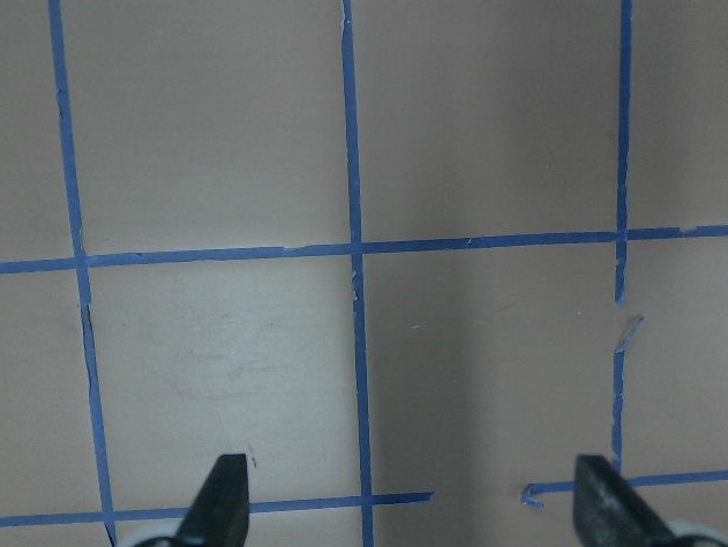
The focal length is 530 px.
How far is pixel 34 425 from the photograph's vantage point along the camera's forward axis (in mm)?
486

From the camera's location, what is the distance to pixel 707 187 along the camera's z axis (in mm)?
482

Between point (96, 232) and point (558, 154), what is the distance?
1.354ft

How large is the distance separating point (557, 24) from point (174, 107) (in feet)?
1.104

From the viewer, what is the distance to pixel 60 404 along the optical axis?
485 millimetres

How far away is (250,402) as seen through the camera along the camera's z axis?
0.492 m

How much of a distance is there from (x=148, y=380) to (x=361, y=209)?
0.811 ft

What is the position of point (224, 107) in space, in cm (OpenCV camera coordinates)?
(-11.9, -14.1, 45.6)

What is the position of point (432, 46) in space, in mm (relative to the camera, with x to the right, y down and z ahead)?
(58, -195, 457)

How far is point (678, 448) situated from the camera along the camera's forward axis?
51.4 centimetres

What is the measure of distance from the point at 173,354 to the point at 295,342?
110 mm

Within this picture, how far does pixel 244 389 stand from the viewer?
0.490 m

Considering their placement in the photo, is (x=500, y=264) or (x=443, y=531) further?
(x=443, y=531)

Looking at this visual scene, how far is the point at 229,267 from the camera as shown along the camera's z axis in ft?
1.557

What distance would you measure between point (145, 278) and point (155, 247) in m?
0.029

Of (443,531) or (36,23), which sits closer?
(36,23)

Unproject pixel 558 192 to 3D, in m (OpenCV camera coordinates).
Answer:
(0.175, -0.073, 0.478)

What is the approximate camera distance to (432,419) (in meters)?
0.501

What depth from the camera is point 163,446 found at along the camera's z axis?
49.4cm

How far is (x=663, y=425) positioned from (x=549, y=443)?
0.370 ft

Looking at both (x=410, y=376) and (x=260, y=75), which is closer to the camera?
(x=260, y=75)
